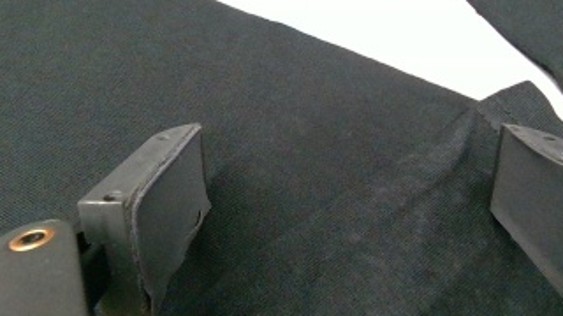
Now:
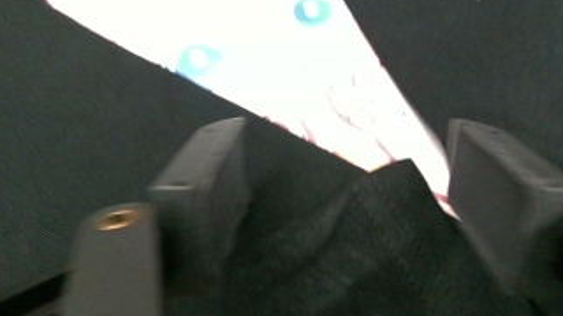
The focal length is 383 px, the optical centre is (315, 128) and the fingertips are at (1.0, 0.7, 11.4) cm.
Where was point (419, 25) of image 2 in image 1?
out of view
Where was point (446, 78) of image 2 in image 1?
[543, 20]
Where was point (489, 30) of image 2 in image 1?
out of view
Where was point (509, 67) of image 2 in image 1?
out of view
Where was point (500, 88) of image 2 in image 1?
out of view
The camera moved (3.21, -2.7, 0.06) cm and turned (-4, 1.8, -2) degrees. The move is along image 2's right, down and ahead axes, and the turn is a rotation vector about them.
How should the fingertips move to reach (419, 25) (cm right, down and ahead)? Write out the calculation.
Match in image 1: out of view, so can't triangulate
Estimated depth ≈ 14.2 cm
Right of the camera = (x − centre x) × depth / focal length = (419 − 315) × 14.2 / 383 = 3.9 cm
Down from the camera = (y − centre y) × depth / focal length = (25 − 128) × 14.2 / 383 = -3.8 cm
From the fingertips = (right, down, depth) − fingertips = (3.9, -3.8, 14.2) − (1.0, 0.7, 11.4) = (2.9, -4.5, 2.8) cm
Between the fingers? no
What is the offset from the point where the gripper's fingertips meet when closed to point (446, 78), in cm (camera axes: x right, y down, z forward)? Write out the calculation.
Match in image 1: (543, 20)
Lens distortion: small
With the camera's turn undone = (543, 20) rotated by (4, -1.8, 2) degrees = (536, 1)
Shift in x = 536 − 446 = 90 px
Pixels from centre = 536 − 315 = 221 px
Depth = (focal length × move right − pixels from centre × move ahead) / shift = (383 × 3.21 − 221 × 0.06) / 90 = (1229.43 − 13.26) / 90 = 1216.17 / 90 = 13.5 cm
Right of the camera = (x − centre x) × depth / focal length = (446 − 315) × 13.5 / 383 = 4.6 cm
Down from the camera = (y − centre y) × depth / focal length = (78 − 128) × 13.5 / 383 = -1.8 cm
From the fingertips = (right, down, depth) − fingertips = (4.6, -1.8, 13.5) − (1.0, 0.7, 11.4) = (3.6, -2.5, 2.1) cm
Between the fingers? no
